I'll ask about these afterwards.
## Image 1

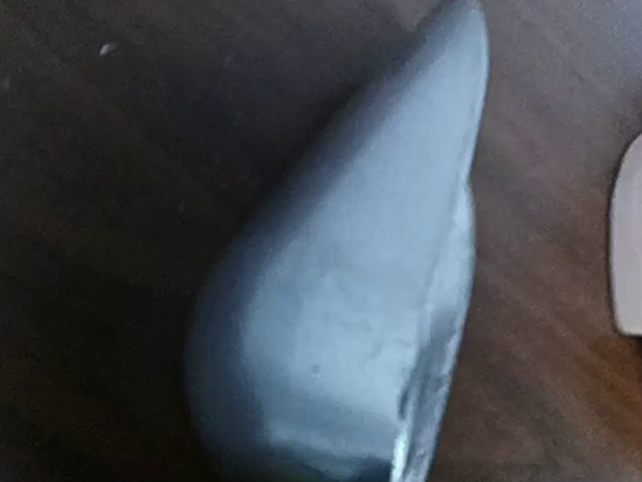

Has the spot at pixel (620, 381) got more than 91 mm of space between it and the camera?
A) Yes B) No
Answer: A) Yes
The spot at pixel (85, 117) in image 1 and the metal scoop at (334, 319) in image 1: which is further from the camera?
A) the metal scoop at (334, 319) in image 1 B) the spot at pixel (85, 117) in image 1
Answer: B) the spot at pixel (85, 117) in image 1
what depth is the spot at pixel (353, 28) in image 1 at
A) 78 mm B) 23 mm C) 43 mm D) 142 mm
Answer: D) 142 mm
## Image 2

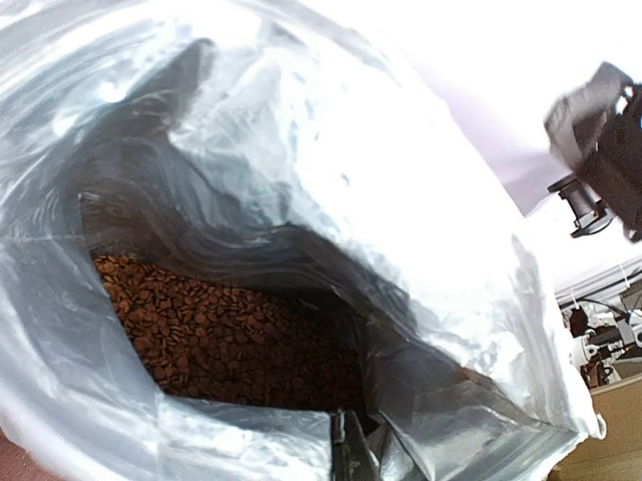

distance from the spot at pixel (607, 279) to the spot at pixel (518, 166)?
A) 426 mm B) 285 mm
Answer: B) 285 mm
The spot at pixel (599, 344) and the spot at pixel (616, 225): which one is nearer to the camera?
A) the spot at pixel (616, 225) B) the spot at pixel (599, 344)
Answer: A) the spot at pixel (616, 225)
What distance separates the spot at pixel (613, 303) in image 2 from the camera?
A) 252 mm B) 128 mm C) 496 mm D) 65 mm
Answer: C) 496 mm
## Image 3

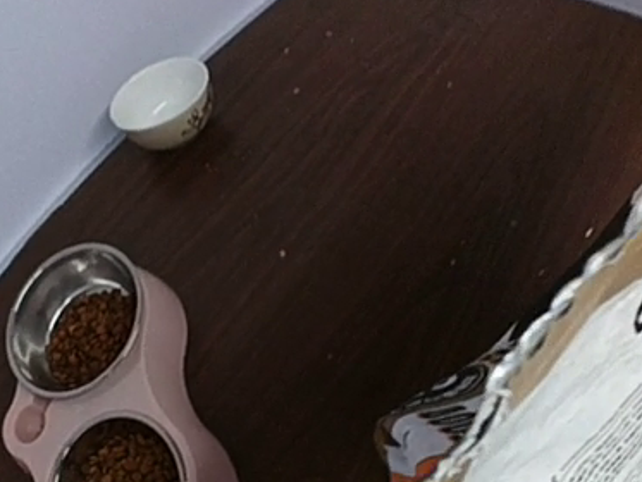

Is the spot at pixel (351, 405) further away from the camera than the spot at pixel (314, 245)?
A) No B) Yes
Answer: A) No
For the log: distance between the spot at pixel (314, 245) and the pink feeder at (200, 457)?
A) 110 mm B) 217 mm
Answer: B) 217 mm
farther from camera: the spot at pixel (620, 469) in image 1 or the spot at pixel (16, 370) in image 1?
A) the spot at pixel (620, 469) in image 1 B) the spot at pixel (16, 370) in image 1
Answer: A) the spot at pixel (620, 469) in image 1
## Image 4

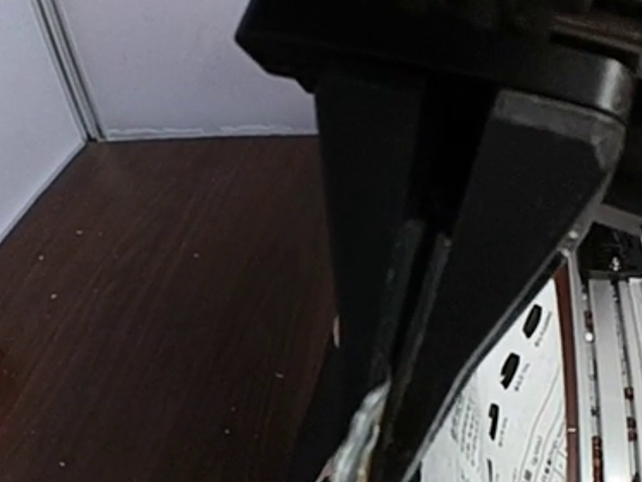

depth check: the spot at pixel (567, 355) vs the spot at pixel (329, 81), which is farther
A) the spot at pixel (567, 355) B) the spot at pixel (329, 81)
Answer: A) the spot at pixel (567, 355)
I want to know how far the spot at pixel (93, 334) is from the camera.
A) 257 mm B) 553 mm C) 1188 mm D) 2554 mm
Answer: B) 553 mm
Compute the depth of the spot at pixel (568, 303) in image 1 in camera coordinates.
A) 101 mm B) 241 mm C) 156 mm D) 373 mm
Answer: C) 156 mm
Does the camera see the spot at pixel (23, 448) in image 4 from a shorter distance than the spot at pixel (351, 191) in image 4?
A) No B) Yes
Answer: A) No
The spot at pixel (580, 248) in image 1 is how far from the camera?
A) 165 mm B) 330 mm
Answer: A) 165 mm
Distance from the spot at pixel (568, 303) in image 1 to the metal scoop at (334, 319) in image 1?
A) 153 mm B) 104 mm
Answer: B) 104 mm
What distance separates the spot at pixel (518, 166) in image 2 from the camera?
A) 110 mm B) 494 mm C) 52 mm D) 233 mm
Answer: B) 494 mm
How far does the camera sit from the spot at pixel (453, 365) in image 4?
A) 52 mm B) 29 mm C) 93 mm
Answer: C) 93 mm
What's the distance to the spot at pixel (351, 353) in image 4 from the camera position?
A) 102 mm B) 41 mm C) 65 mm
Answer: A) 102 mm
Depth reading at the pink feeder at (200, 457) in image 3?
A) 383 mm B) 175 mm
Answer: A) 383 mm
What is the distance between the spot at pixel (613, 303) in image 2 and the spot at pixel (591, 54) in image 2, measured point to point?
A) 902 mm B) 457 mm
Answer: B) 457 mm
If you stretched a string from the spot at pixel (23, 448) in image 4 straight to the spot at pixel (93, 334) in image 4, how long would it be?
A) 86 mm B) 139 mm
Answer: B) 139 mm
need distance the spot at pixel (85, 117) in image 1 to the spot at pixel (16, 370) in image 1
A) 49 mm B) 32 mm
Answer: A) 49 mm
